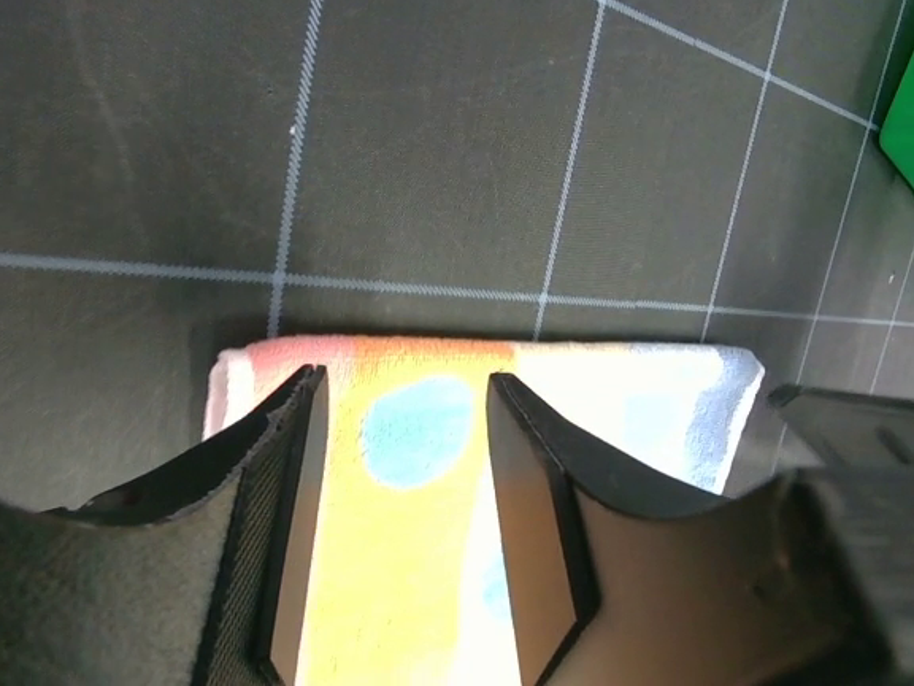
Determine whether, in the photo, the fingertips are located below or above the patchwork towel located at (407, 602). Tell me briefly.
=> The fingertips appear above the patchwork towel located at (407, 602) in the photo.
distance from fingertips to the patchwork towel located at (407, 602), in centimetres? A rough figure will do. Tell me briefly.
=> The patchwork towel located at (407, 602) is 11 centimeters away.
